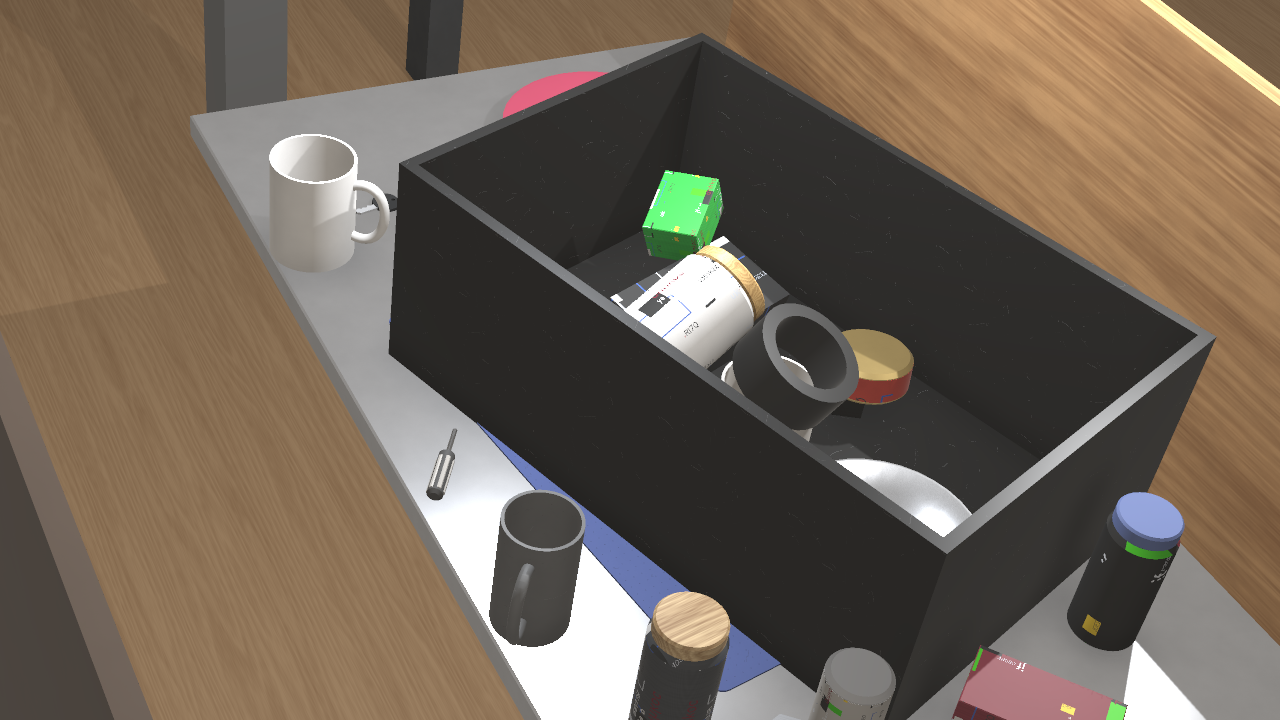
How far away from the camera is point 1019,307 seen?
164.2 centimetres

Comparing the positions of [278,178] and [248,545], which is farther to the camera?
[248,545]

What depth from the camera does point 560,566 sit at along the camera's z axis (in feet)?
4.555

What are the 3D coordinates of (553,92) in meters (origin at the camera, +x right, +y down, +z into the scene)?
(-0.100, -0.310, 2.061)

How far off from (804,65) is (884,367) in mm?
590

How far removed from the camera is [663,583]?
151.4 centimetres

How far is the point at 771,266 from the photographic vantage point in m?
1.849

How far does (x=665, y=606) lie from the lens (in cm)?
129.8

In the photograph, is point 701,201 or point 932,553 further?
point 701,201

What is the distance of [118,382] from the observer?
2739 millimetres

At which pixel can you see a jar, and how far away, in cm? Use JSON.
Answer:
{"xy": [1125, 571], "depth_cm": 145.9}

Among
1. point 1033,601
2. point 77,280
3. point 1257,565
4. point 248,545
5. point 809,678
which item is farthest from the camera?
point 77,280

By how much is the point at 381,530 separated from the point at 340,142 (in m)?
0.941

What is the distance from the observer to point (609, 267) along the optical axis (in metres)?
1.839

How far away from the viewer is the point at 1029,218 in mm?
1826

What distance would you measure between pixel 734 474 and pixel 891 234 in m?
0.411

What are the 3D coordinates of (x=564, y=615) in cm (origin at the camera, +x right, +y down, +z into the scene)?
(-6.1, 20.7, 143.8)

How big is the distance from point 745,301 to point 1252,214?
0.452 metres
